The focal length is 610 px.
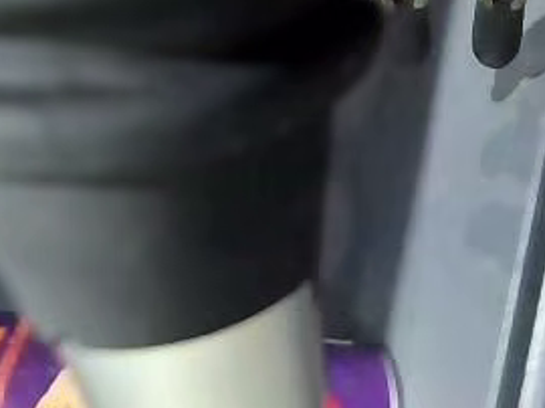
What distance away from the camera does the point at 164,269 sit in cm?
7.2

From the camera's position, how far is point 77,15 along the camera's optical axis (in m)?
0.051

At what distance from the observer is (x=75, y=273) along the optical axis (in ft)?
0.238

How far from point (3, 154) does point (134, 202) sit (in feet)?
0.039

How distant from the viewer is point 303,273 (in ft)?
0.262

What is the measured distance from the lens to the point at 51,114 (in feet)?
0.188

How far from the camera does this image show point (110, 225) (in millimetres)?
67

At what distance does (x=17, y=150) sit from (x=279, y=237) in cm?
2.8

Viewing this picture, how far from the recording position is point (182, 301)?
0.248ft

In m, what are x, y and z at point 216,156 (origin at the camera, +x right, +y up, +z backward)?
(-0.005, 0.005, -0.060)

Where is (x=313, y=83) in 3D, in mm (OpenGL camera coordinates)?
(4, 12, -59)

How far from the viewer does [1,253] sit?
0.072 m

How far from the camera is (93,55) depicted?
0.179 ft

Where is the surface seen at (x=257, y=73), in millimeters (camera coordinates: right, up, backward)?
(-1, 12, -57)
